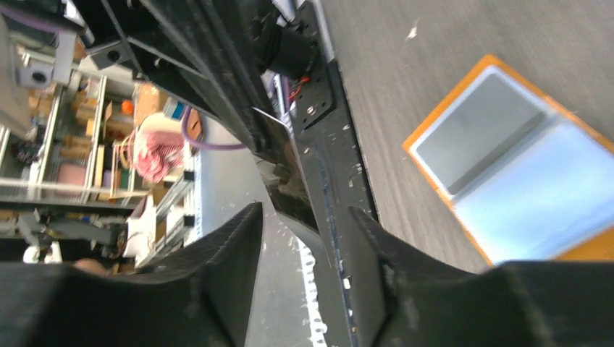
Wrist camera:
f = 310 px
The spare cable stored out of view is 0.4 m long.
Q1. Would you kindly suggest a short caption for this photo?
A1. Gripper's view of a cluttered workspace

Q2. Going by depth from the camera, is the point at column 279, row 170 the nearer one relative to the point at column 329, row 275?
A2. Yes.

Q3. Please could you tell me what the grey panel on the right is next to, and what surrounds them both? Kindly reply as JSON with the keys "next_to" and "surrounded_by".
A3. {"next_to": "pale bluish-white panel", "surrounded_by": "orange edge"}

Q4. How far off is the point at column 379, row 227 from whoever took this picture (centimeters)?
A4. ~11.0 centimetres.

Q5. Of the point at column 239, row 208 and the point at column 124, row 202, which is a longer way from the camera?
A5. The point at column 124, row 202.

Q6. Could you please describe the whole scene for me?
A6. Two dark gripper fingers reach in from the bottom edge, over a grey surface. Dark, slanted equipment crosses the middle, and on the right is a flat orange-edged object with a grey section and a pale section. On the left, shelves hold an assortment of items, including something pink.

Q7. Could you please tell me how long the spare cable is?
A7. 0.4 m

